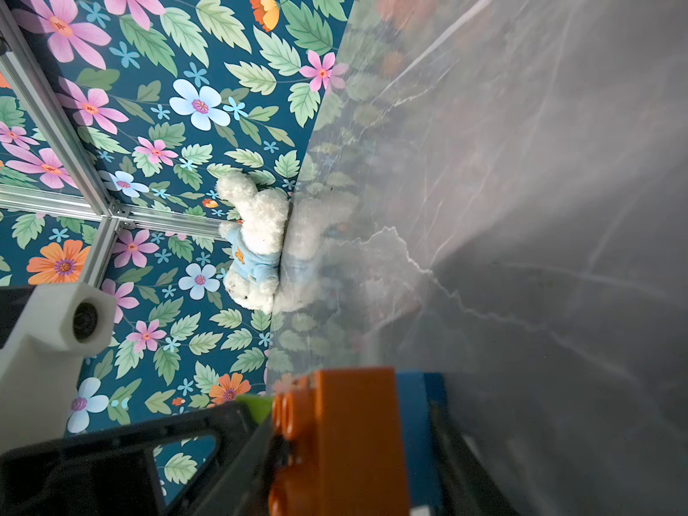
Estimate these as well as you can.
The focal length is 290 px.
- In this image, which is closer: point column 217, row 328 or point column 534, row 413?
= point column 534, row 413
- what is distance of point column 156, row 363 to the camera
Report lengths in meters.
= 0.636
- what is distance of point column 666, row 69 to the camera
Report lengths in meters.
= 0.057
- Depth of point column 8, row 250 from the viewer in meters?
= 0.620
